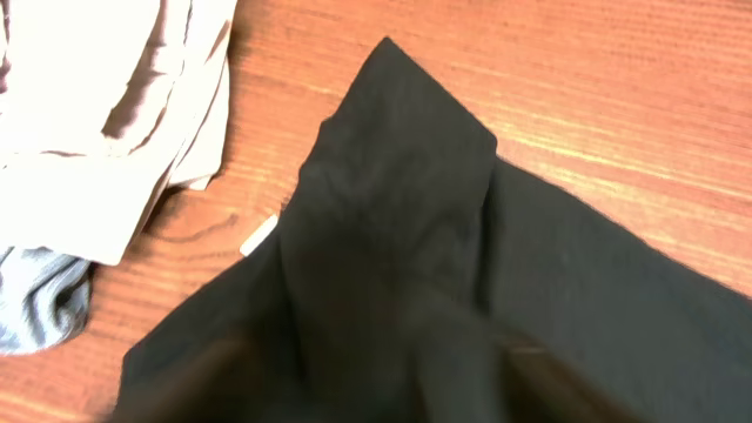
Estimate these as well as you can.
Q1. Left or right: which way must the jaws travel to line up with the fabric at (42, 275)?
A1. left

Q2. How far in front of the end effector tip, along its axis, is the black garment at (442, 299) in mm? Leave out the unit.
A2. 97

Q3. The gripper needs to line up with the black garment; what side-to-side move does that take in mm?
A3. 36 to the right

